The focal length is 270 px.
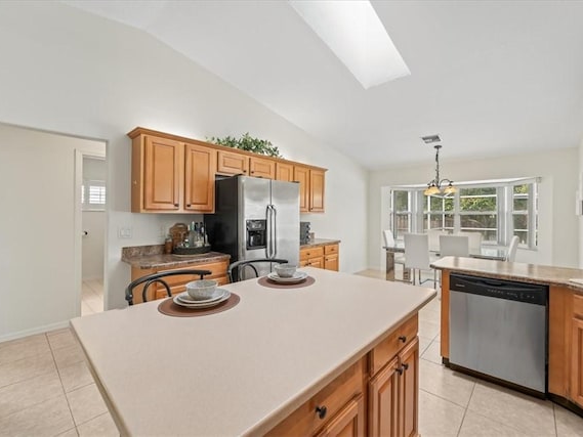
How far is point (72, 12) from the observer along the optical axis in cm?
276

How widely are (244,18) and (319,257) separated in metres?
3.21

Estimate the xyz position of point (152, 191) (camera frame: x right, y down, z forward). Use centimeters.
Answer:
(-141, -27, 288)

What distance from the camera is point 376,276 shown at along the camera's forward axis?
18.3 feet

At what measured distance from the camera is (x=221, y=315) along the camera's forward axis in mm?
1119

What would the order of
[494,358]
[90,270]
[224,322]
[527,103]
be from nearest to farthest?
1. [224,322]
2. [494,358]
3. [527,103]
4. [90,270]

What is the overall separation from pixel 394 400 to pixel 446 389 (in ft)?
4.05

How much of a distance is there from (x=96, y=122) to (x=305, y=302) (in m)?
2.92

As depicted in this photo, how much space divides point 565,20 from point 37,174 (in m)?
5.22

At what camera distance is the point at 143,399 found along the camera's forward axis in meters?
0.61

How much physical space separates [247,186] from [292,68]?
1.58 m

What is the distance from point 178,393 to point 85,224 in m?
6.13

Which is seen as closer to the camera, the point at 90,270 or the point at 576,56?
the point at 576,56

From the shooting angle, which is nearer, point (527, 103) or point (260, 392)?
point (260, 392)

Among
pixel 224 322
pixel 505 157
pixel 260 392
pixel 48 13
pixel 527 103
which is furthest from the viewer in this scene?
pixel 505 157

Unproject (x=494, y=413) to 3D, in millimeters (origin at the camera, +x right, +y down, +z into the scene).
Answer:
(1357, 1306, 1769)

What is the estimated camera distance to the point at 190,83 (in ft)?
11.5

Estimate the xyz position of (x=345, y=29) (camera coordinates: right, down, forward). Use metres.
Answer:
(0.62, -2.14, 3.08)

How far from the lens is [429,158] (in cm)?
520

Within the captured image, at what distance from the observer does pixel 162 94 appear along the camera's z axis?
3.28m

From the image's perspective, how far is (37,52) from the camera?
2589 mm

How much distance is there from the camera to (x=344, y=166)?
575 cm

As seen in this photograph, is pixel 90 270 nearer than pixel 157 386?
No
